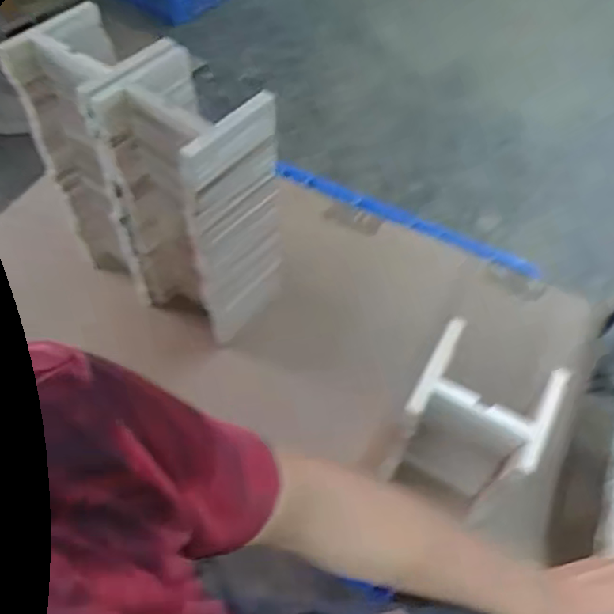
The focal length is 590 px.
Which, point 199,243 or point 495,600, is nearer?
point 495,600

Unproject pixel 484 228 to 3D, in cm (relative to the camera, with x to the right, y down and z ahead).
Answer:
(56.2, -25.0, 185.0)

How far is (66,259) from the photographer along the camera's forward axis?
3.460 feet

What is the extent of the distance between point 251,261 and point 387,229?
1.179 feet

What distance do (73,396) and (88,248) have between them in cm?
79.9

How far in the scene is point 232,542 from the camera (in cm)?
38.8

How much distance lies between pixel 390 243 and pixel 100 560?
0.947 meters

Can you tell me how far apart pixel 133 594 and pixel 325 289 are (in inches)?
34.99

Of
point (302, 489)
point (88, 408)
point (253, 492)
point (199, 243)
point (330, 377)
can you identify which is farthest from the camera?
point (330, 377)

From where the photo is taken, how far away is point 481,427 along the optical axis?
28.19 inches

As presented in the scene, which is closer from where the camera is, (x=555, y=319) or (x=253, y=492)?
(x=253, y=492)

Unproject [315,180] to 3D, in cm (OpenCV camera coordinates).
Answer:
(1.8, -27.1, 125.6)

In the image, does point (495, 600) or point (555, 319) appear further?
point (555, 319)

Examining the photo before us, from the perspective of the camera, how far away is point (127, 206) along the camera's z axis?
809mm

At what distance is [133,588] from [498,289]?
937 millimetres

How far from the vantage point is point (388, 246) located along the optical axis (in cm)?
113.7

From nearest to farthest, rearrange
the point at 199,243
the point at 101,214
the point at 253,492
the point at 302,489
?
the point at 253,492
the point at 302,489
the point at 199,243
the point at 101,214

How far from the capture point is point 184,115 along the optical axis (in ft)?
2.143

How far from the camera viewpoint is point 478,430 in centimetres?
72.2

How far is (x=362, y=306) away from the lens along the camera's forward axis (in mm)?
1121

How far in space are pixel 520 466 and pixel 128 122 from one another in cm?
61.1

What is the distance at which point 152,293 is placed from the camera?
101.1cm

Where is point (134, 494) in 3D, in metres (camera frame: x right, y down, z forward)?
(-0.082, 0.090, 0.286)
